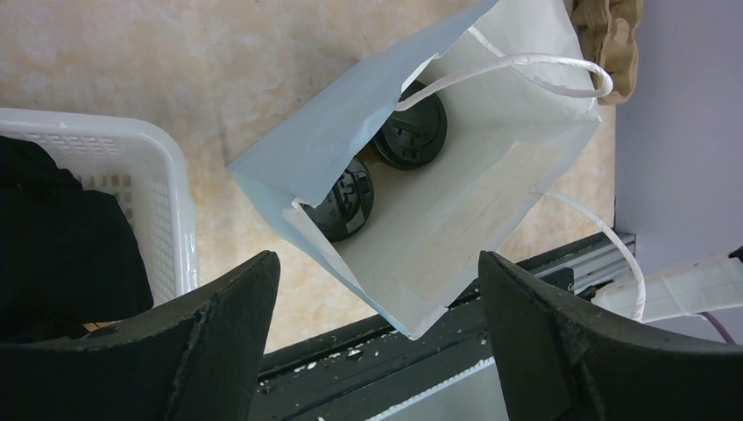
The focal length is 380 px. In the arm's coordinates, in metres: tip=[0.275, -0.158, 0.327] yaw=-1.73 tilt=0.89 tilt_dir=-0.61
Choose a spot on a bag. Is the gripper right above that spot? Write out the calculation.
Bag: at (452, 205)
Going straight down, the gripper lands at: (320, 235)
Offset right in the image ≈ 0.125 m
Offset up in the image ≈ 0.008 m
Image right, in the arm's axes = (cos(yaw), sin(yaw)) = (cos(-1.73), sin(-1.73)) = (-0.159, -0.987)
Image up, in the arm's axes = (-sin(yaw), cos(yaw)) = (0.987, -0.159)
Move = offset right × image right + offset up × image up = 0.125 × (-0.159, -0.987) + 0.008 × (0.987, -0.159) = (-0.012, -0.125) m
Goal = tip + move = (0.275, -0.158) + (-0.012, -0.125) = (0.263, -0.283) m
Distance to move = √((-0.012)² + (-0.125)²) = 0.126 m
Lined up (within 0.02 m)? 0.126 ≥ 0.02, so no
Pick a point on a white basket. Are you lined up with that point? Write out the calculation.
White basket: at (119, 153)
Going straight down, the gripper lands at: (320, 235)
Offset right in the image ≈ -0.111 m
Offset up in the image ≈ 0.050 m
Image right, in the arm's axes = (cos(yaw), sin(yaw)) = (cos(-1.73), sin(-1.73)) = (-0.159, -0.987)
Image up, in the arm's axes = (-sin(yaw), cos(yaw)) = (0.987, -0.159)
Move = offset right × image right + offset up × image up = -0.111 × (-0.159, -0.987) + 0.050 × (0.987, -0.159) = (0.067, 0.102) m
Goal = tip + move = (0.275, -0.158) + (0.067, 0.102) = (0.342, -0.056) m
Distance to move = √(0.067² + 0.102²) = 0.122 m
Lined up (within 0.02 m)? 0.122 ≥ 0.02, so no
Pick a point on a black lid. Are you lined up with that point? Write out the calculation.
Black lid: at (408, 139)
Going straight down, the gripper lands at: (320, 235)
Offset right in the image ≈ 0.134 m
Offset up in the image ≈ 0.066 m
Image right, in the arm's axes = (cos(yaw), sin(yaw)) = (cos(-1.73), sin(-1.73)) = (-0.159, -0.987)
Image up, in the arm's axes = (-sin(yaw), cos(yaw)) = (0.987, -0.159)
Move = offset right × image right + offset up × image up = 0.134 × (-0.159, -0.987) + 0.066 × (0.987, -0.159) = (0.044, -0.143) m
Goal = tip + move = (0.275, -0.158) + (0.044, -0.143) = (0.319, -0.301) m
Distance to move = √(0.044² + (-0.143)²) = 0.150 m
Lined up (within 0.02 m)? 0.150 ≥ 0.02, so no
